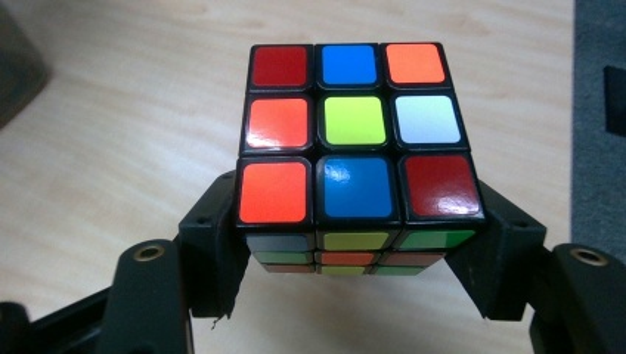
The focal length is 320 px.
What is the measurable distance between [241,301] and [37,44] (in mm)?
239

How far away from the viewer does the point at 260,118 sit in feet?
0.24

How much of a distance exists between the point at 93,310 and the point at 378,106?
2.82 inches

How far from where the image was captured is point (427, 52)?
0.265 feet

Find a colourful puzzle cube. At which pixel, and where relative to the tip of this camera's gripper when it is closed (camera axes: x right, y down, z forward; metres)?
[355,140], offset (0.000, -0.014, -0.042)

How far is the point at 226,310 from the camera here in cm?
7.3

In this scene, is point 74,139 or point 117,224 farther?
point 74,139

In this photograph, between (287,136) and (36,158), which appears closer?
(287,136)

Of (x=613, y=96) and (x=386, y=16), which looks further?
(x=613, y=96)

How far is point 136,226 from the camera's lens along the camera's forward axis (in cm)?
16.7

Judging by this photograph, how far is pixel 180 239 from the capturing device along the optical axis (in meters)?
0.07

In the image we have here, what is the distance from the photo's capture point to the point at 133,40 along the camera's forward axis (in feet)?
0.77

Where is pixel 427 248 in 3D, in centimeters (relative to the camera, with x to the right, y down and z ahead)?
(2.7, 1.7, 7.6)

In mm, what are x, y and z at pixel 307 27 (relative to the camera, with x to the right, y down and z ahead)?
(-4, -115, 246)

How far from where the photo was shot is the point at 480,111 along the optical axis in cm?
21.0

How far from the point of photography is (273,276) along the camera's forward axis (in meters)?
0.16

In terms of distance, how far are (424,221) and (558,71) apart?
242 mm
